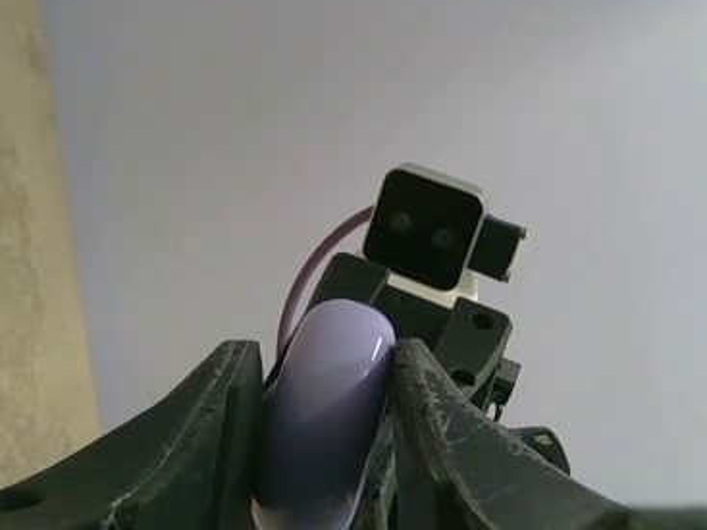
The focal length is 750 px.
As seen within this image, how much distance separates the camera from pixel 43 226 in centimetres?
61.5

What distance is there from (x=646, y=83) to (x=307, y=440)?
771 mm

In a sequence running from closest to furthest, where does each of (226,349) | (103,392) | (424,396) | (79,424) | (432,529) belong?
(432,529) → (424,396) → (226,349) → (79,424) → (103,392)

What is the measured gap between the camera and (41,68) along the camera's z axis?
2.224 ft

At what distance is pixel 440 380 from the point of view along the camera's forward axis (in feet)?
0.384

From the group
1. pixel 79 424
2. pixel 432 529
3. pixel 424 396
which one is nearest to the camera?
pixel 432 529

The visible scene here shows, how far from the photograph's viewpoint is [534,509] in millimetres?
71

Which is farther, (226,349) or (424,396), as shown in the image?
(226,349)

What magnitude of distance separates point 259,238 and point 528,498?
26.54 inches

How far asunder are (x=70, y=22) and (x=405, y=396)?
73.4cm

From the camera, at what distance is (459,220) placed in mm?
295

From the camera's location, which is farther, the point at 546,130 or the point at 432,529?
the point at 546,130

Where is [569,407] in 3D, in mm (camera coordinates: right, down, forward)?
(218, 144, 763)

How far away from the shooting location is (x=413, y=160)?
0.760m

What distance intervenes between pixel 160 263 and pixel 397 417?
2.084 feet

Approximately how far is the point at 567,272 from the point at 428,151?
0.190 metres

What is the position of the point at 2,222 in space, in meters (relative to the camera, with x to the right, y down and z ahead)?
(-0.247, -0.030, 0.529)

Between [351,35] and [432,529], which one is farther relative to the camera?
[351,35]

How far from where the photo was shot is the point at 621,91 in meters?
0.788

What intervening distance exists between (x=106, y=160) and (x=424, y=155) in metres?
0.314

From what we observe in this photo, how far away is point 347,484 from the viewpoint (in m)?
0.132

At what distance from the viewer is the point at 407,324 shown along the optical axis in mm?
267

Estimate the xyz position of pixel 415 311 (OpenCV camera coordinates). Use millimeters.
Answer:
(22, 16, 272)
